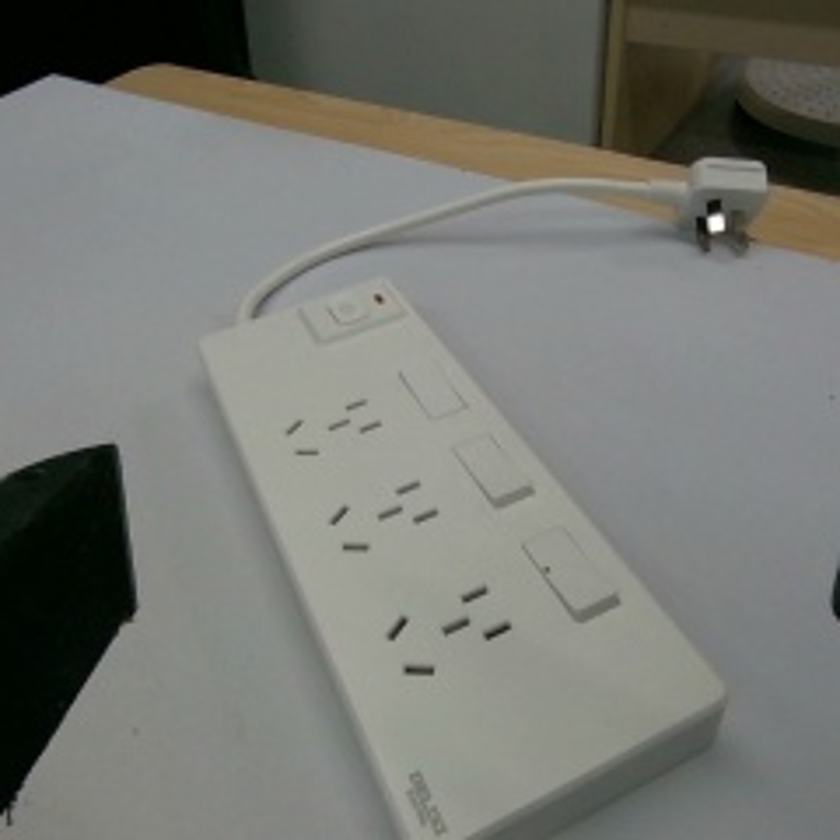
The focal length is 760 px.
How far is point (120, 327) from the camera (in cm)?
35.9
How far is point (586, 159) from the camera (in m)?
0.480
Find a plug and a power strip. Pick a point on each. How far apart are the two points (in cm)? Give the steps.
Plug: at (726, 183), depth ≈ 34.3 cm
Power strip: at (460, 526), depth ≈ 22.6 cm
Gap in the image plane ≈ 19.0 cm
Depth gap = 34.3 - 22.6 = 11.7 cm
Straight-line distance = √(gap in the image plane² + depth gap²) = √(19.0² + 11.7²) = 22.3 cm
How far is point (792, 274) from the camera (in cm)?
34.0
